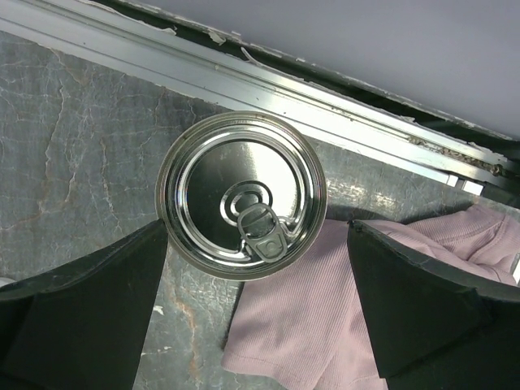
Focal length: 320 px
Question: Does the hand show up to the right of the pink cloth at pixel (298, 333) in the frame?
Answer: No

Question: Which way in the image, up or down, should the robot move the pink cloth at pixel (298, 333) to put it at the silver can at pixel (240, 190)?
Answer: Up

Question: With respect to the silver can at pixel (240, 190), where is the pink cloth at pixel (298, 333) in depth from the camera: farther or closer?
Answer: Farther

